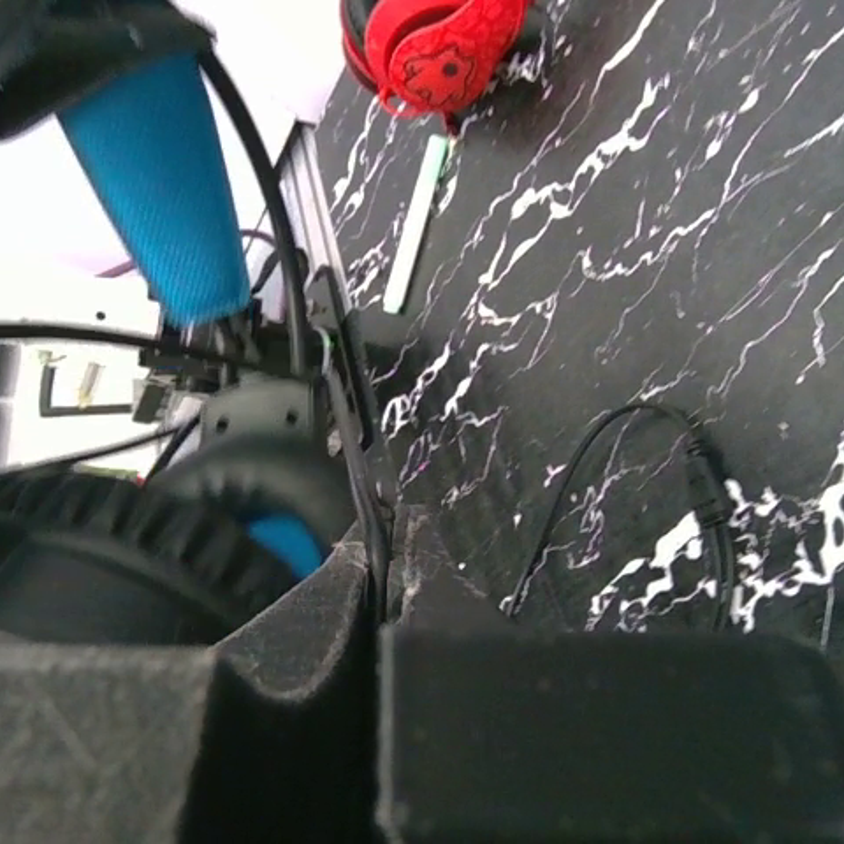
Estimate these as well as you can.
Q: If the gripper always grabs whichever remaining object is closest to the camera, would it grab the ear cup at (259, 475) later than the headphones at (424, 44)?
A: No.
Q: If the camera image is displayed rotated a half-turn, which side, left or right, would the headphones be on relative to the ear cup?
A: Left.
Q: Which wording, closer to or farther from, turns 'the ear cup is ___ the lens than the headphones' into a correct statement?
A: Closer to.
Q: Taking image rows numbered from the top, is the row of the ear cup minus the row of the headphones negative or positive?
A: Positive.
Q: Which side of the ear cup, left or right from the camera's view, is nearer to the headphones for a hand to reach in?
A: Right.
